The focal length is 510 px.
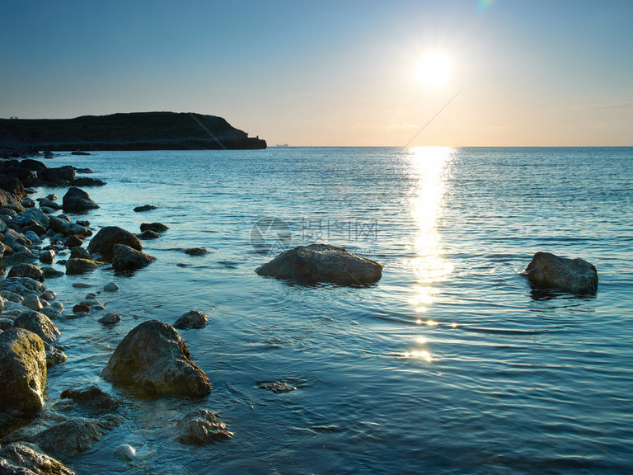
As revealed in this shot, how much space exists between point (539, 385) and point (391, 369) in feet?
6.59

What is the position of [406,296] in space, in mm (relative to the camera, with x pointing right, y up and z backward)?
(2013, -1314, -11338)

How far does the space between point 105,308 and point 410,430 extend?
23.6ft

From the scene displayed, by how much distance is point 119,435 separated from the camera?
5720 mm

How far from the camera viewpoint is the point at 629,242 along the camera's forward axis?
17991mm

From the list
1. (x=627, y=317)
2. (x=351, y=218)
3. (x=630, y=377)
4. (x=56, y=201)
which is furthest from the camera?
(x=56, y=201)

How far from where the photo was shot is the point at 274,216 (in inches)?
1039

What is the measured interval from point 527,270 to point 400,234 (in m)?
7.62

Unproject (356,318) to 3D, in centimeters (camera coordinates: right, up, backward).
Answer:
(77, -157, -981)

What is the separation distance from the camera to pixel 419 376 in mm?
7222

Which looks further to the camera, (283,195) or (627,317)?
(283,195)

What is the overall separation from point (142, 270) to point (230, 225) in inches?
360

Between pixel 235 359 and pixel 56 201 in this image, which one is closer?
pixel 235 359

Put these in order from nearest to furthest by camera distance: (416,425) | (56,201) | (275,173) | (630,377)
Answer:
(416,425) < (630,377) < (56,201) < (275,173)

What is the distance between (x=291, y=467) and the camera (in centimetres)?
514

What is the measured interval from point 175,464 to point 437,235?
16186 millimetres

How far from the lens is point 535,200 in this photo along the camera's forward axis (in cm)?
3363

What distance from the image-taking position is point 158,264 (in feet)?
48.7

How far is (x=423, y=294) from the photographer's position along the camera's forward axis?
11457 millimetres

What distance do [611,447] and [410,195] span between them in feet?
113

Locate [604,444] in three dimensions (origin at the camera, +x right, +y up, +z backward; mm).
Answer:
(3150, -2267, -5570)

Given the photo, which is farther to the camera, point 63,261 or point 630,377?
point 63,261

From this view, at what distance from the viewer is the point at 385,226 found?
2311 cm
